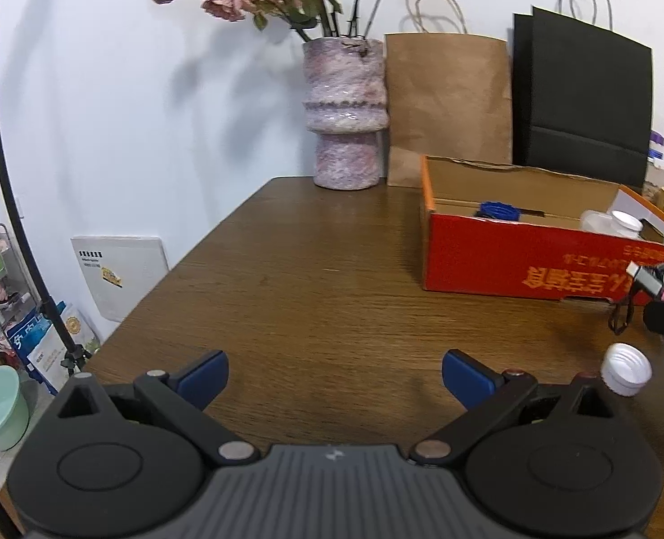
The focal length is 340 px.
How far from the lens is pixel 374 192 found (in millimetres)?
513

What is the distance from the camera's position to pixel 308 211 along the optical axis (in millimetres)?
453

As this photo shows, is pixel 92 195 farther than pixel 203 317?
Yes

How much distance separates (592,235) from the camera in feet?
0.687

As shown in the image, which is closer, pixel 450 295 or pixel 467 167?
pixel 450 295

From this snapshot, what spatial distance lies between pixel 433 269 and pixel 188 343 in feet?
0.660

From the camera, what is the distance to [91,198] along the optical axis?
771 mm

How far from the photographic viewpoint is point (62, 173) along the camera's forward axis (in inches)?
29.43

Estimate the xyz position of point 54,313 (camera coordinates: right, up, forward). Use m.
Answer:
(-0.567, -0.089, 0.508)

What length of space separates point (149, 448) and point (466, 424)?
7.0 cm

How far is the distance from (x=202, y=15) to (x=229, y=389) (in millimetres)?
694

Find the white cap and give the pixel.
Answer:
(626, 370)

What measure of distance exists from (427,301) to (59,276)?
1345mm

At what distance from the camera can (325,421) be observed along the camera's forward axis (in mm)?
175

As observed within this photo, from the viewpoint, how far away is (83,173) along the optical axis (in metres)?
0.735

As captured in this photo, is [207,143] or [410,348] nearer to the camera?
[410,348]

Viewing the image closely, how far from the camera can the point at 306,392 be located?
0.194 metres

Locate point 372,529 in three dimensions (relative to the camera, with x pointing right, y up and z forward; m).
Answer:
(0.006, -0.039, 0.039)
